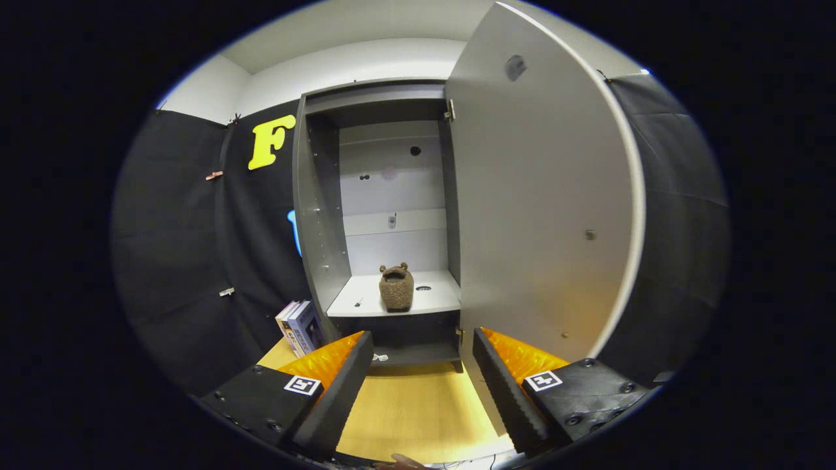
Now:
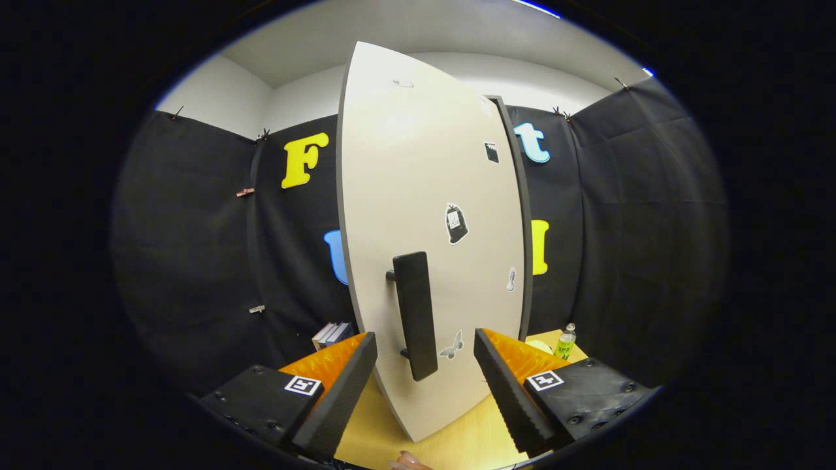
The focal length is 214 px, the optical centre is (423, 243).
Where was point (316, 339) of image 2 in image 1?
[279, 318]
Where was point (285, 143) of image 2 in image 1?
[254, 126]
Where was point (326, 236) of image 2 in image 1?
[289, 215]
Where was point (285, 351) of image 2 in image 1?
[256, 334]
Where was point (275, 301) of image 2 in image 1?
[243, 282]
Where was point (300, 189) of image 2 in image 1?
[265, 170]
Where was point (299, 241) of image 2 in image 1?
[264, 221]
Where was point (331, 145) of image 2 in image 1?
[296, 126]
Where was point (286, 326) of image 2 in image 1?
[254, 308]
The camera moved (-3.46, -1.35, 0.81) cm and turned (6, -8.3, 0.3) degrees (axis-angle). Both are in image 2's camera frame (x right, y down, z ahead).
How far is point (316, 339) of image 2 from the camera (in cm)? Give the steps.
In image 1: (279, 318)
Lens distortion: too large to triangulate
Depth ≈ 53.9 cm
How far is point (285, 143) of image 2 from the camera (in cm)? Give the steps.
In image 1: (254, 126)
Lens distortion: too large to triangulate
Depth ≈ 84.8 cm
